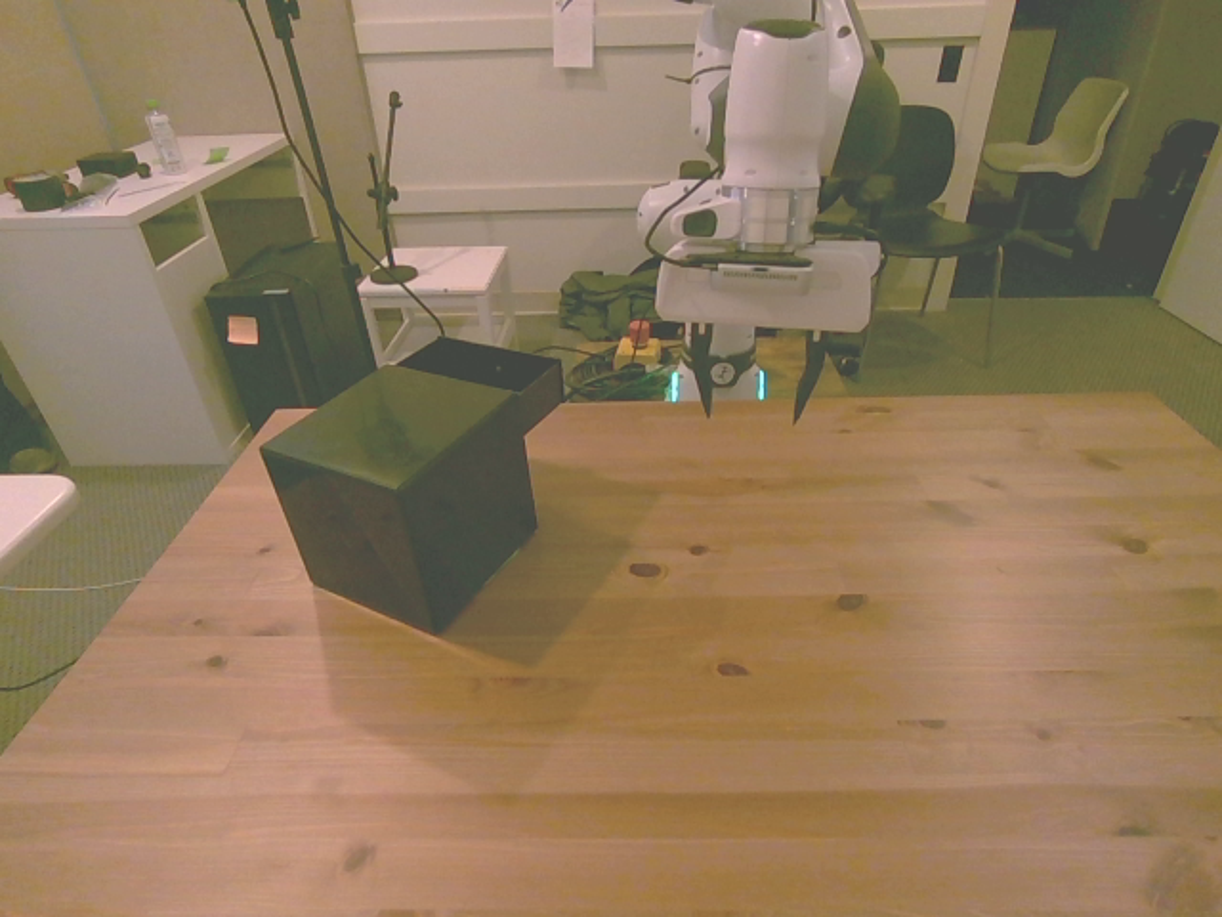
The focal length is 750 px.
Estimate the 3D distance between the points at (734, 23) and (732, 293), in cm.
34.8
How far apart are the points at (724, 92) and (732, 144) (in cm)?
6.1
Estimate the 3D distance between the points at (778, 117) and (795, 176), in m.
0.05
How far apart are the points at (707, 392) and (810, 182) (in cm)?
21.4
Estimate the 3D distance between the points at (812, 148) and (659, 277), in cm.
17.1
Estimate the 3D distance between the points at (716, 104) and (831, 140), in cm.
11.2
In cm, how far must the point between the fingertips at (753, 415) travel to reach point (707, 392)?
5.3
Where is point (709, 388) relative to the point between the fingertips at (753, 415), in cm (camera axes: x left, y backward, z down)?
4.5, 1.0, -2.6
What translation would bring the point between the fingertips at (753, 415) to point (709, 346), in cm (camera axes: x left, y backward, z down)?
4.8, 2.7, -6.5
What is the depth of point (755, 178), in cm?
62.8
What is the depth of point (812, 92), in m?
0.60
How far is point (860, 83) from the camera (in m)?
0.68
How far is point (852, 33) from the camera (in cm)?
73.0
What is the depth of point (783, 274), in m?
0.68
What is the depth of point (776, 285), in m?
0.68
